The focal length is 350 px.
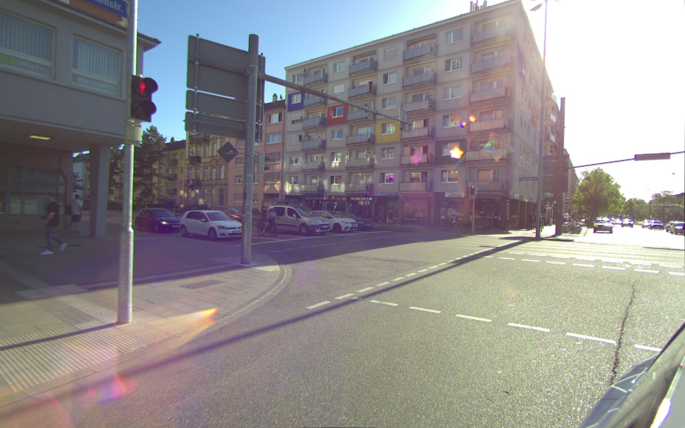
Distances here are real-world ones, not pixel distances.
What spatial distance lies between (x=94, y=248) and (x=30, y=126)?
4950 mm

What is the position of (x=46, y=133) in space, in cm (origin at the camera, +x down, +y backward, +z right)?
(-289, -1388, -1143)

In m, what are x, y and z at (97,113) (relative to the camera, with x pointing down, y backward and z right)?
(-3.49, -13.42, -9.10)

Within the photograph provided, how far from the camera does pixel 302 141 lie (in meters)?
48.6

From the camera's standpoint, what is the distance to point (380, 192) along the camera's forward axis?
41.2 metres

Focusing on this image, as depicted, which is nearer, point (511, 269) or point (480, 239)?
point (511, 269)

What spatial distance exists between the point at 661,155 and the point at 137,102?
115ft

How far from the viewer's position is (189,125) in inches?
372

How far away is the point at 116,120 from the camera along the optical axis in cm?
1394

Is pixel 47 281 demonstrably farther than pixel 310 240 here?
No

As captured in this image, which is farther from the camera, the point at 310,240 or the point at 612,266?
the point at 310,240

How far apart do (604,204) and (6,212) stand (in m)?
97.9

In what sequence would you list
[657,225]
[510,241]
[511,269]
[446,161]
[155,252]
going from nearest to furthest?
[511,269] → [155,252] → [510,241] → [446,161] → [657,225]

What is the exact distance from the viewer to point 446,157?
121 ft

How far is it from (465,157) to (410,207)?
43.6ft

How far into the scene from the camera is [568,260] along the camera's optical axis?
35.8 ft

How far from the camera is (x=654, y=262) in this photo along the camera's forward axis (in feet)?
34.5

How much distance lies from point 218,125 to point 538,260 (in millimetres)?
10092

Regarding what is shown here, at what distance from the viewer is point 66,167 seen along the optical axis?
1825cm

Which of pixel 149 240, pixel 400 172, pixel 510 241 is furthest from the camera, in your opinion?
pixel 400 172

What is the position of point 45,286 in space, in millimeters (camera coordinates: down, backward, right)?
(1397, -6675, -5505)

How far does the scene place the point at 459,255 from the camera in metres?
11.9

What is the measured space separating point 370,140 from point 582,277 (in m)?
34.4
